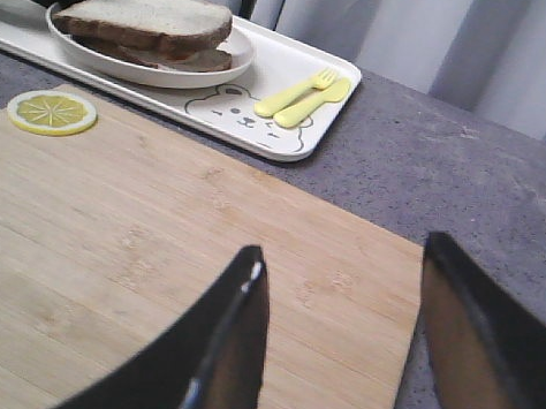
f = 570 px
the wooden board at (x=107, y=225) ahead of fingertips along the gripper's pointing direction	8.0 inches
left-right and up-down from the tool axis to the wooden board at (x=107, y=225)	Left 5.7 inches, down 4.2 inches
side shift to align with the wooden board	Left 5.7 inches
